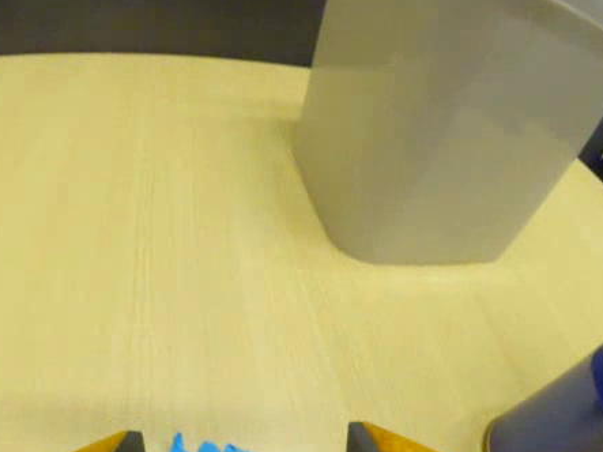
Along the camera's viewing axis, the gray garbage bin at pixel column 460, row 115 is 24.5 centimetres out.
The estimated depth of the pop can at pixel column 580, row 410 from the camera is 16.9 centimetres.
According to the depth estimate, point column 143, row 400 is 19.8 centimetres from the camera.
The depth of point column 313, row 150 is 37.0 centimetres.
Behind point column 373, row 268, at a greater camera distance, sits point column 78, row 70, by 19.8 centimetres.
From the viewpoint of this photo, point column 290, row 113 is 52.5 centimetres away.
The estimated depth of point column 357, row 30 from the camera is 27.1 centimetres.
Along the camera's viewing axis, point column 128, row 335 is 22.8 centimetres out.
